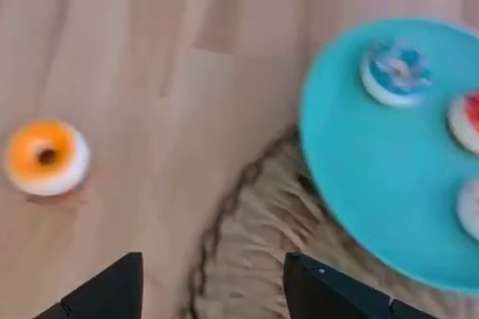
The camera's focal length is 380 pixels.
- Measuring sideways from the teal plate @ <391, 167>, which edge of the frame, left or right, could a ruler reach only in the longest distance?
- left
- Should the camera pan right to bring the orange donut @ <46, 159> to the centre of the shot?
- no
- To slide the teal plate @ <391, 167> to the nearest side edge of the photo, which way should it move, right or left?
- right
